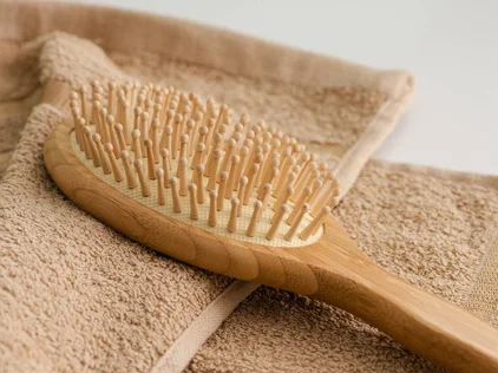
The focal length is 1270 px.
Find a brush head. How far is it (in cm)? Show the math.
Location: (202, 164)
Edge pixels: (70, 105), (327, 214)
Size in the image = sqrt((327 - 70)^2 + (214 - 105)^2) = 279 px
True size ≈ 10.4 cm
Distance = focal length * true size / size in the image = 1270 * 10.4 / 279 = 47.3 cm
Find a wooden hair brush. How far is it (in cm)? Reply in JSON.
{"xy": [281, 233], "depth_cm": 46.3}
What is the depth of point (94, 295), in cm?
44.7
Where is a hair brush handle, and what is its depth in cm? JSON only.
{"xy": [467, 346], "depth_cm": 42.1}
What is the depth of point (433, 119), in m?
0.614
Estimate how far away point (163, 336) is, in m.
0.441
